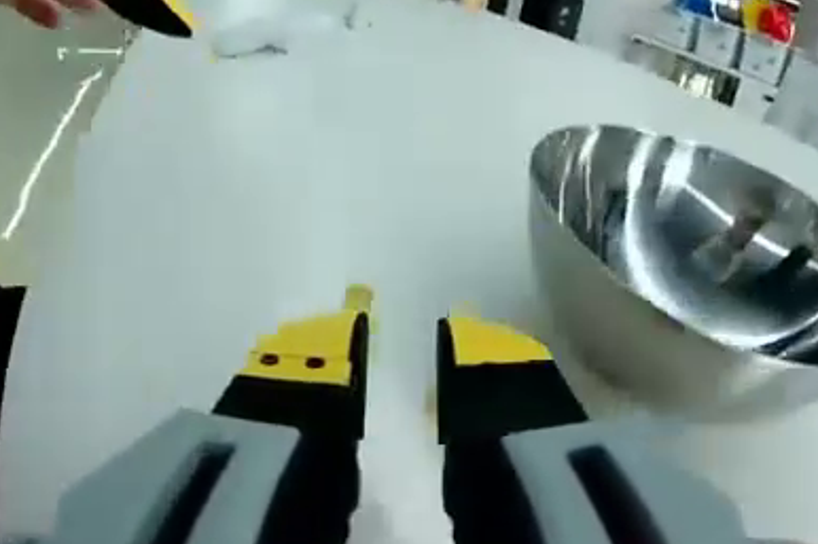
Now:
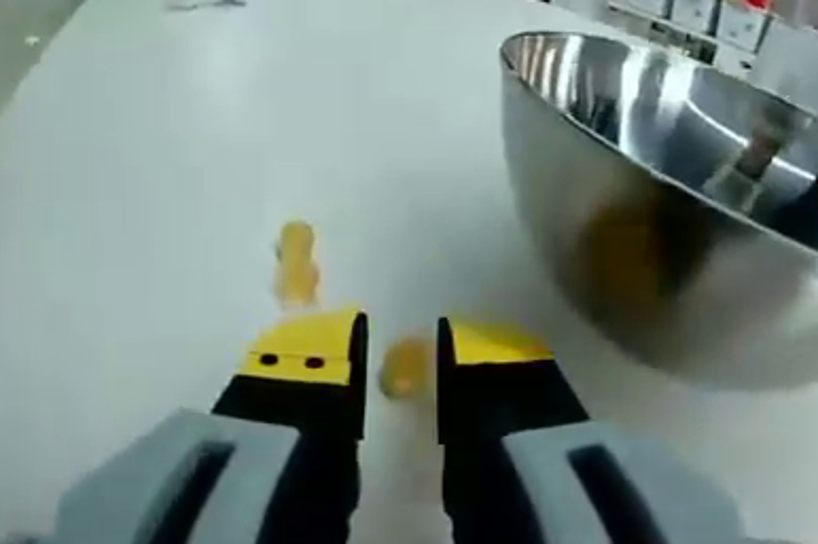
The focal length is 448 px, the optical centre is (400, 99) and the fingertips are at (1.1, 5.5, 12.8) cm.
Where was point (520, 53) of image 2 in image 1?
[547, 159]
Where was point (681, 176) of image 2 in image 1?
[674, 249]
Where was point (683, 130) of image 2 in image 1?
[680, 210]
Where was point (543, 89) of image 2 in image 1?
[562, 193]
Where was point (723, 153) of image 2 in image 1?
[711, 230]
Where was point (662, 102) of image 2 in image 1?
[663, 185]
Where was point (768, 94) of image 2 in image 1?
[764, 168]
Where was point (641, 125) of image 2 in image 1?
[644, 207]
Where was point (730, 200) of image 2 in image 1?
[714, 270]
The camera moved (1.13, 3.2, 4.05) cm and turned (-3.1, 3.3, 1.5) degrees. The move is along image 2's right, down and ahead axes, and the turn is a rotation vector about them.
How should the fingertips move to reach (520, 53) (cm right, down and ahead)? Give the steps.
Match in image 1: (547, 159)
Lens distortion: small
With the camera's turn undone = (547, 159) rotated by (3.1, -3.3, -1.5) degrees = (519, 130)
Parallax in y = 130 - 53 = 77 px
Pixels from centre = 130 - 99 = 31 px
Depth = (focal length * move down - pixels from centre * move ahead) / parallax = (448 * 3.2 - 31 * 4.05) / 77 = (1433.6 - 125.55) / 77 = 1308.05 / 77 = 17.0 cm
Right of the camera: about 4.7 cm
Down from the camera: about -1.8 cm
From the fingertips = (right, down, depth) - fingertips = (4.7, -1.8, 17.0) - (1.1, 5.5, 12.8) = (3.6, -7.3, 4.2) cm
If I closed now, would that point be between the fingertips? no
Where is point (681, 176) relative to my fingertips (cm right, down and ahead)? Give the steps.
Match in image 1: (674, 249)
Lens distortion: too large to triangulate
Depth: about 17.8 cm
Right of the camera: about 13.2 cm
Down from the camera: about 3.6 cm
From the fingertips = (right, down, depth) - fingertips = (13.2, 3.6, 17.8) - (1.1, 5.5, 12.8) = (12.1, -1.9, 5.0) cm
If I closed now, would that point be between the fingertips? no
